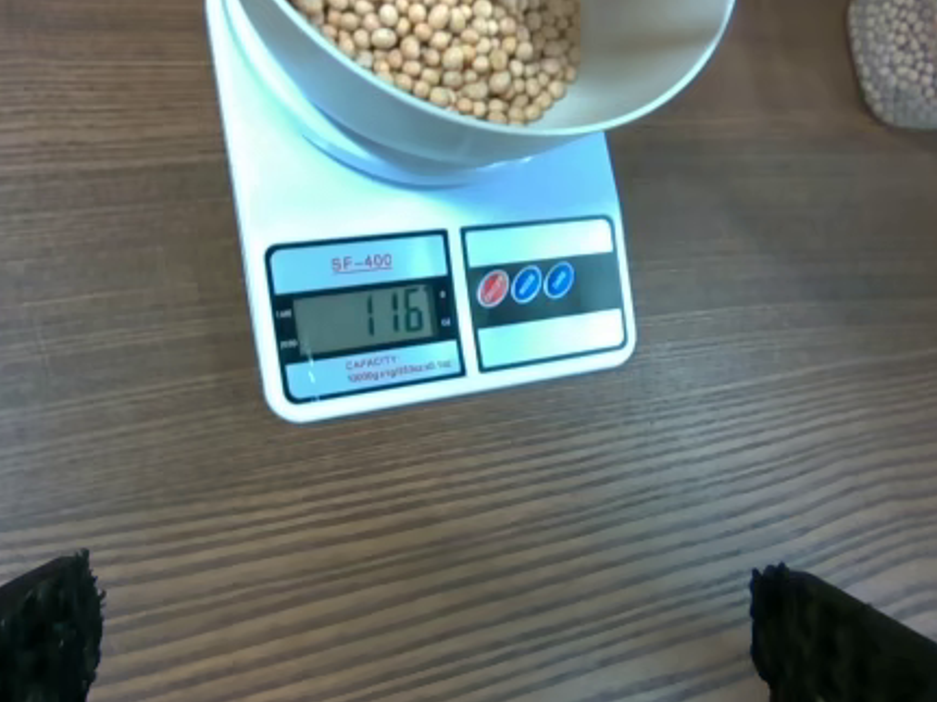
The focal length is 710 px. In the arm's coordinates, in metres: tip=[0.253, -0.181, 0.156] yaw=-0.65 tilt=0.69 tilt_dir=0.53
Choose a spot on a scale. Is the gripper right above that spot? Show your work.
Scale: at (438, 274)
Spot straight below the gripper: (297, 522)
Offset right in the picture: about 0.046 m
Offset up in the picture: about 0.090 m
Picture right, in the arm's axes = (cos(yaw), sin(yaw)) = (cos(-0.65), sin(-0.65)) = (0.796, -0.605)
Picture up, in the arm's axes = (-sin(yaw), cos(yaw)) = (0.605, 0.796)
Move = offset right * picture right + offset up * picture up = 0.046 * (0.796, -0.605) + 0.090 * (0.605, 0.796) = (0.091, 0.044) m
Target = tip + move = (0.253, -0.181) + (0.091, 0.044) = (0.344, -0.137) m
Length of the move = sqrt(0.091^2 + 0.044^2) = 0.101 m
Lined up (within 0.02 m)? 0.101 >= 0.02, so no
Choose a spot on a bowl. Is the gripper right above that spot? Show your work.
Bowl: at (655, 1)
Spot straight below the gripper: (297, 522)
Offset right in the picture: about 0.107 m
Offset up in the picture: about 0.181 m
Picture right, in the arm's axes = (cos(yaw), sin(yaw)) = (cos(-0.65), sin(-0.65)) = (0.796, -0.605)
Picture up, in the arm's axes = (-sin(yaw), cos(yaw)) = (0.605, 0.796)
Move = offset right * picture right + offset up * picture up = 0.107 * (0.796, -0.605) + 0.181 * (0.605, 0.796) = (0.195, 0.079) m
Target = tip + move = (0.253, -0.181) + (0.195, 0.079) = (0.448, -0.102) m
Length of the move = sqrt(0.195^2 + 0.079^2) = 0.210 m
Lined up (within 0.02 m)? 0.210 >= 0.02, so no
